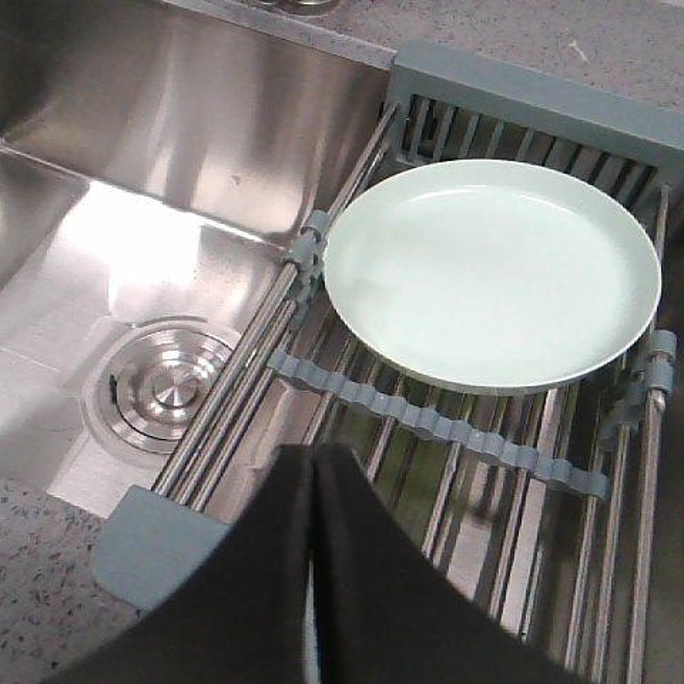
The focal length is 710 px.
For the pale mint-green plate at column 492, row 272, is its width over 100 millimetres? Yes
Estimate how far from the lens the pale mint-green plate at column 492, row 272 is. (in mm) 411
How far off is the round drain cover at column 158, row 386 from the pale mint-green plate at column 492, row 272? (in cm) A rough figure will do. 26
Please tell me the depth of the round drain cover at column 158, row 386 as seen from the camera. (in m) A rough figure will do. 0.52
